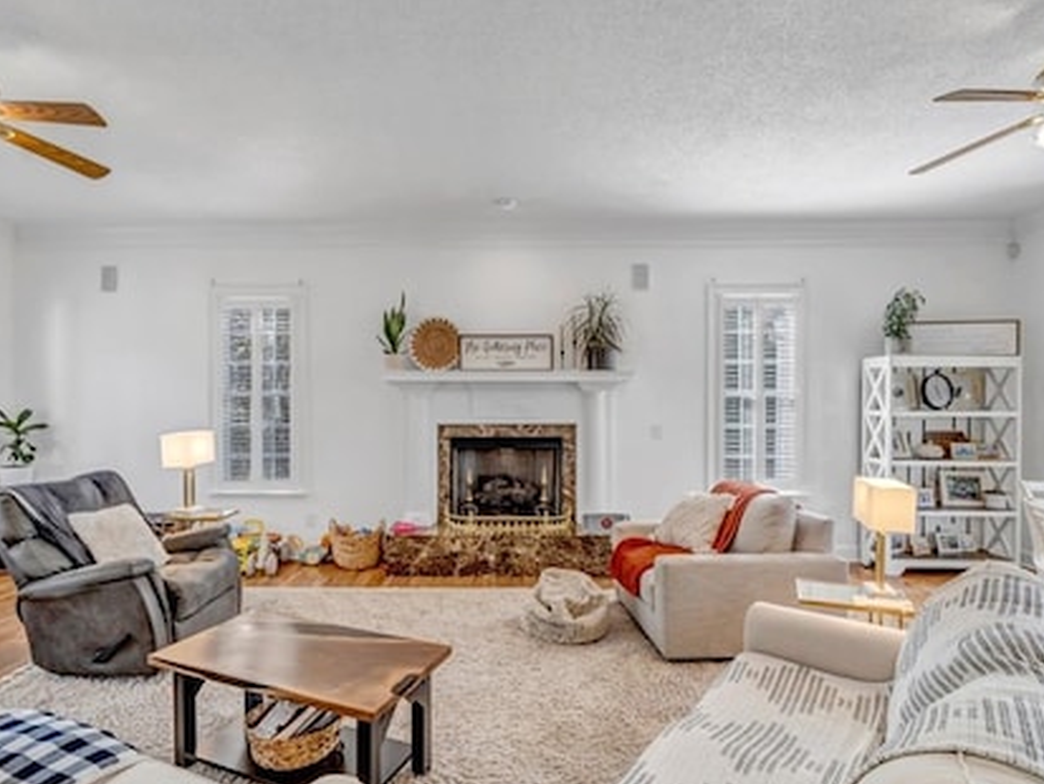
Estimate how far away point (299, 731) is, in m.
2.170
